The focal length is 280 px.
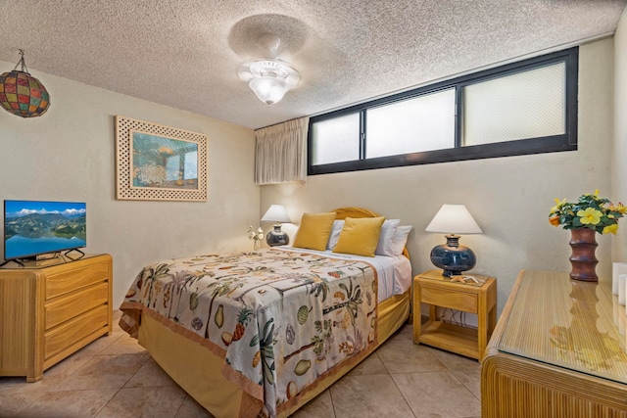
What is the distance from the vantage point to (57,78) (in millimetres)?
2709

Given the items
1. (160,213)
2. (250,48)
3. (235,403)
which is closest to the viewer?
(235,403)

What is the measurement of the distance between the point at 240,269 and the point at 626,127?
2.53 meters

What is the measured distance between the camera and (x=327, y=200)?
3746mm

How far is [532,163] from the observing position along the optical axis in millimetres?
2328

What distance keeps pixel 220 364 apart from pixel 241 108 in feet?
9.84

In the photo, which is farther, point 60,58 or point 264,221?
point 264,221

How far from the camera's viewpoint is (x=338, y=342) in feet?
6.03

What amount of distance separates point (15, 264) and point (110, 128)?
5.40 ft

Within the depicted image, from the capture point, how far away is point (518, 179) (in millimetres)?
2385

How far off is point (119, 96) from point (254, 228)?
247 centimetres

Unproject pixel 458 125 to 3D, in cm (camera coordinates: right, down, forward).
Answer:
(140, -80, 272)

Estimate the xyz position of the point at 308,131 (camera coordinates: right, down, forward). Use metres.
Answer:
(-0.08, -1.08, 3.96)

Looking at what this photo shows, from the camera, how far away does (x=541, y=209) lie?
2.29 meters

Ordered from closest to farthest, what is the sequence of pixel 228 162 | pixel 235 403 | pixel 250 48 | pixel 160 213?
pixel 235 403 < pixel 250 48 < pixel 160 213 < pixel 228 162

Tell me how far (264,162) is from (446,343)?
11.1ft

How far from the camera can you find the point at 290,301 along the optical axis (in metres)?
1.55

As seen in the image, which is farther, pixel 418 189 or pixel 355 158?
pixel 355 158

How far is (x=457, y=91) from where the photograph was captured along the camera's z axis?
273 cm

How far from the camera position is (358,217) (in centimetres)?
336

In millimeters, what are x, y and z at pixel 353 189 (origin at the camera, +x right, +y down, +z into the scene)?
(491, -242, 3488)

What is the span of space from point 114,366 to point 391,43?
3.16 meters
